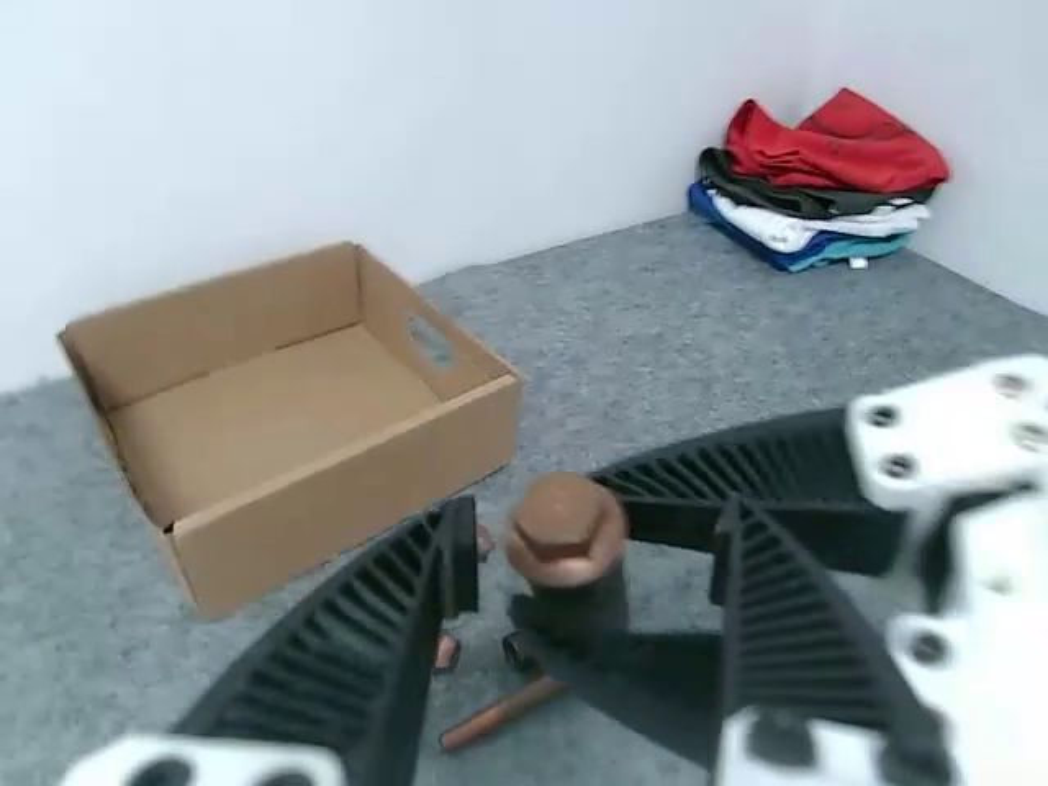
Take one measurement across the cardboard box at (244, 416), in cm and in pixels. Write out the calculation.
Actual size ≈ 20.0 cm
Edges: (126, 480), (439, 314)
Apparent size = √((439 - 126)² + (480 - 314)²) = 354 px
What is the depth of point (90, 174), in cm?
42.8
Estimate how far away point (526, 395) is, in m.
0.50
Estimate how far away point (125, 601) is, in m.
0.36
